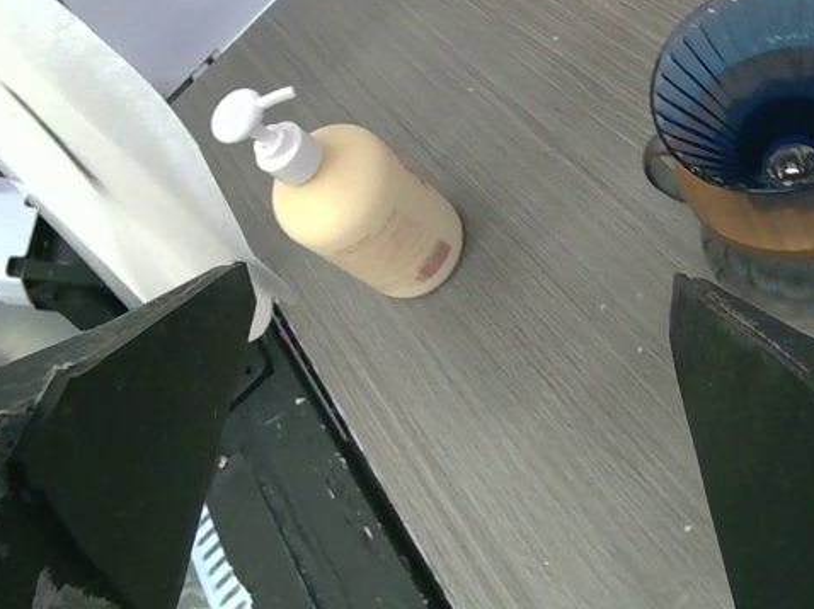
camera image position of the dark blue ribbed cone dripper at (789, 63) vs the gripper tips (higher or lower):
higher
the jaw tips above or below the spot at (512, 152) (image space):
below
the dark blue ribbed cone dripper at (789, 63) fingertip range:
226 mm
